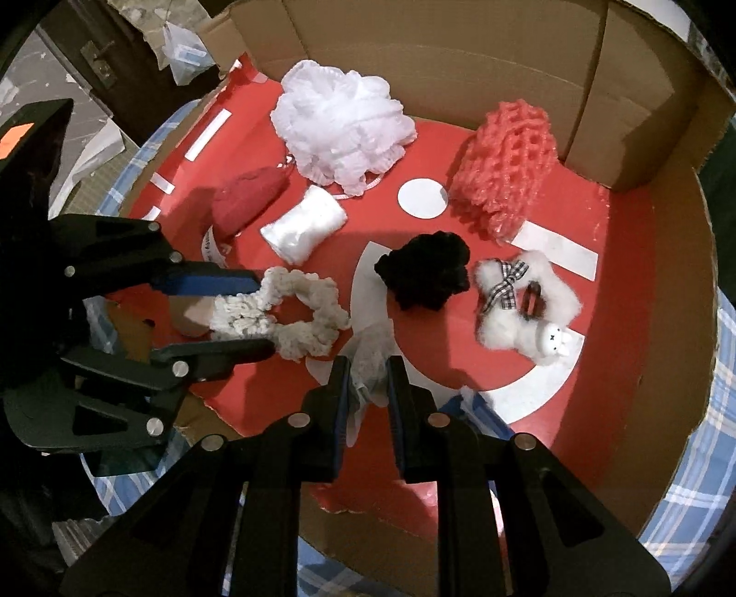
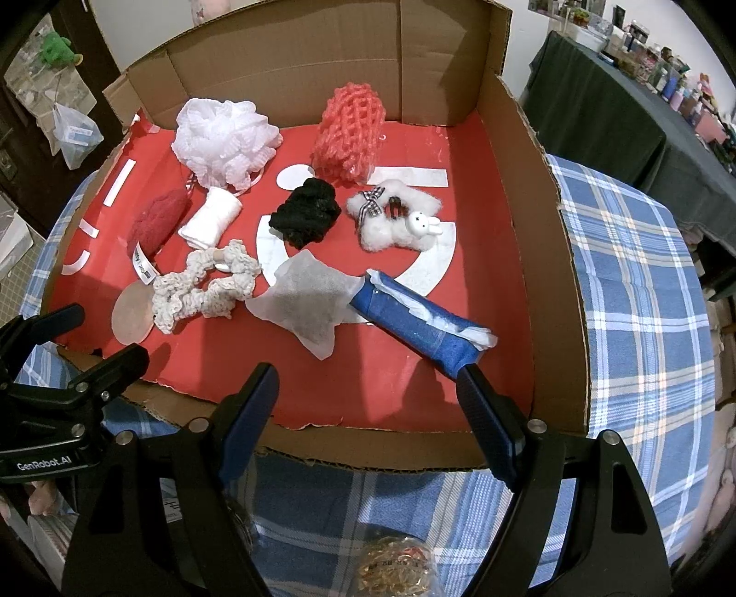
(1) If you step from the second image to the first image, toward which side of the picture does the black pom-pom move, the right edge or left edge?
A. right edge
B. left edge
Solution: A
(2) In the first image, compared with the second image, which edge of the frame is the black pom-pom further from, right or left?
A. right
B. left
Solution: B
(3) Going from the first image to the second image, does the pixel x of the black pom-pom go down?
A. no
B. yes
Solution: B
